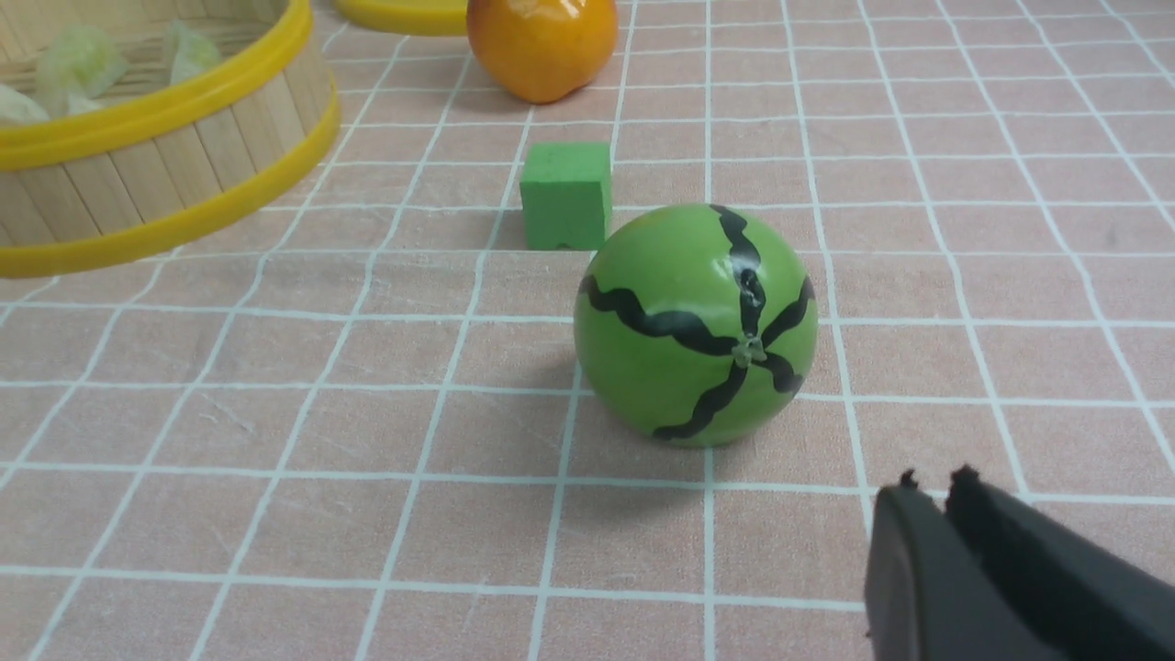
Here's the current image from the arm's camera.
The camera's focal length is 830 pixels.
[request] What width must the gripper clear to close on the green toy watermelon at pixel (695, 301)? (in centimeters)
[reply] I'd put it at 7.2 cm.
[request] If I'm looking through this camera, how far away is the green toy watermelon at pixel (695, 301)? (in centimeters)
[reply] 22.8 cm from the camera.
